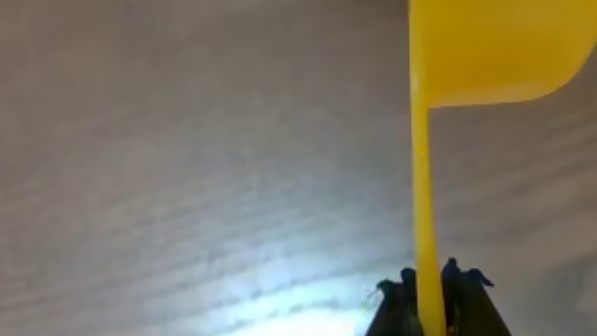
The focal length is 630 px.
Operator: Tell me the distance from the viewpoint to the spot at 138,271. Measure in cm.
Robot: 24.0 cm
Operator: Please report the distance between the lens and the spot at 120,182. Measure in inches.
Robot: 9.2 in
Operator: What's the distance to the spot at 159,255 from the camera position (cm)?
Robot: 23.8 cm
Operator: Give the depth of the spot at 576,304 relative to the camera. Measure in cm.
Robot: 22.5 cm
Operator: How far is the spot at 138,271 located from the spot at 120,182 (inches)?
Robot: 1.3 in
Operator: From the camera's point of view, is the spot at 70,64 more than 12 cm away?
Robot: yes
